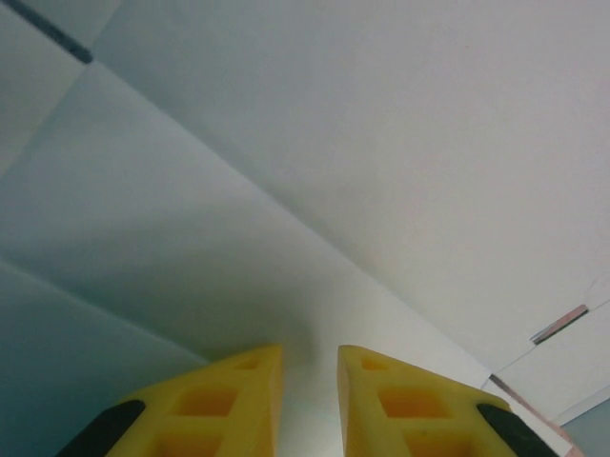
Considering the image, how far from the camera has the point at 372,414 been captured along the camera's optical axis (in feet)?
0.197

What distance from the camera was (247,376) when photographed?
0.238 feet

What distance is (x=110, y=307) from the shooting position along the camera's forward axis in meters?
0.078

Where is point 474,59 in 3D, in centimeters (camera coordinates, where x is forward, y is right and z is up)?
(8.0, 3.7, 3.7)

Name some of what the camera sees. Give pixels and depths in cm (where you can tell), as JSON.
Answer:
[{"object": "dark slit", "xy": [48, 29]}, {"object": "short slit", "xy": [559, 325]}, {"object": "paper box", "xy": [334, 171], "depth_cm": 8.3}]

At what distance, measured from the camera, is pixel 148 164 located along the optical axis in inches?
2.81

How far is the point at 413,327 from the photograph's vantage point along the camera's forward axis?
109mm

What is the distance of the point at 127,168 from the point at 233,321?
0.136 feet

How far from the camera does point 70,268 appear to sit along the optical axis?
0.238ft

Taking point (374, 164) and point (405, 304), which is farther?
point (405, 304)

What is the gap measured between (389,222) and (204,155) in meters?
0.047

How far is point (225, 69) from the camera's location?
6.9cm

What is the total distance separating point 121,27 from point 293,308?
6.8cm

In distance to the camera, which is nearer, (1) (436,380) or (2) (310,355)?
(1) (436,380)

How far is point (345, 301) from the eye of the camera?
9.8 centimetres

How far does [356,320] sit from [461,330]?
1.54 inches

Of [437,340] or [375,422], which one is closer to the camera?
[375,422]

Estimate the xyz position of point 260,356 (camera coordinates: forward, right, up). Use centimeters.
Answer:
(8.2, -1.0, -2.8)
